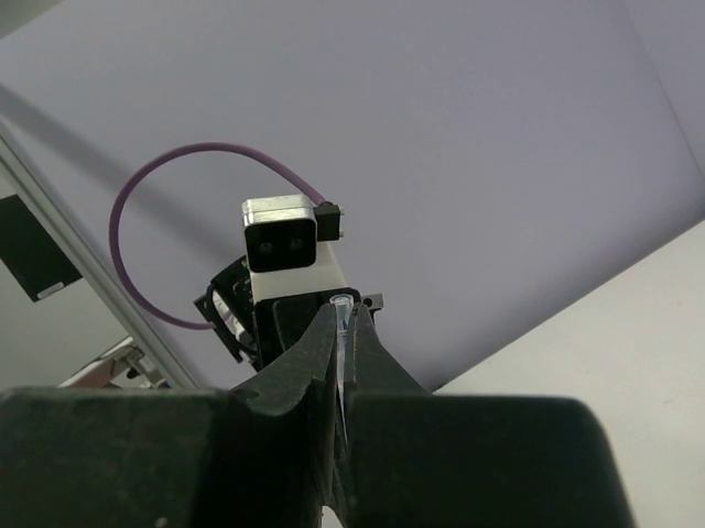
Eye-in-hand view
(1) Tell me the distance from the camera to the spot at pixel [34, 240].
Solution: 85.1 centimetres
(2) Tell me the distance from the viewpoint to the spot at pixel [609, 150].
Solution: 79.0 centimetres
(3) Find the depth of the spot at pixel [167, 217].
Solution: 72.4 centimetres
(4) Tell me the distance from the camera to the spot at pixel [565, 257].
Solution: 81.4 centimetres
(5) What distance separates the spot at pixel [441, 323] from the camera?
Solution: 80.9 centimetres
